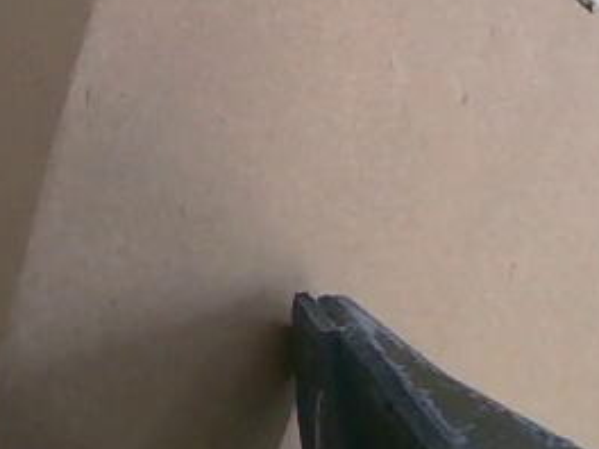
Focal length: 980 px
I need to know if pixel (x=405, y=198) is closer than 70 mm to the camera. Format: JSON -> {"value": false}
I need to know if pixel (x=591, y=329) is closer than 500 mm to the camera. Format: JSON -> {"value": true}
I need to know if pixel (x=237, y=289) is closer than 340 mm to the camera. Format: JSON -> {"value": true}
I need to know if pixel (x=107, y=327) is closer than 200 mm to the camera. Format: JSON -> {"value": true}
